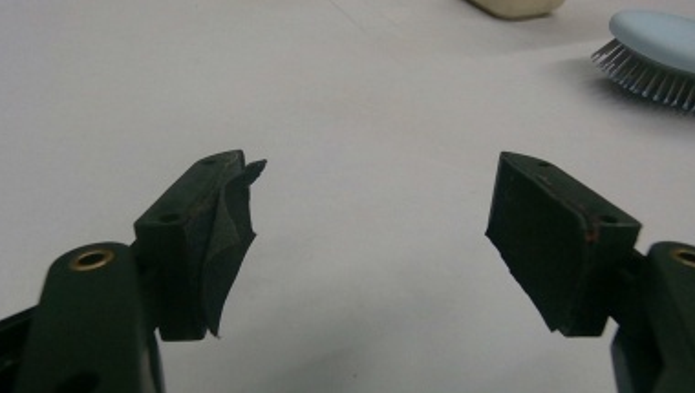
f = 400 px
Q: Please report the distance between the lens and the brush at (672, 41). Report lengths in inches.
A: 10.4 inches
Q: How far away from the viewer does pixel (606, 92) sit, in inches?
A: 10.8 inches
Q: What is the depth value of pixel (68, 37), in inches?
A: 10.3 inches
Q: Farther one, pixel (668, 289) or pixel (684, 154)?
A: pixel (684, 154)
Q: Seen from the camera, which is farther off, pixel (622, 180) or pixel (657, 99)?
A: pixel (657, 99)
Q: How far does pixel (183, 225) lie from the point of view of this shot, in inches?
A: 2.9 inches
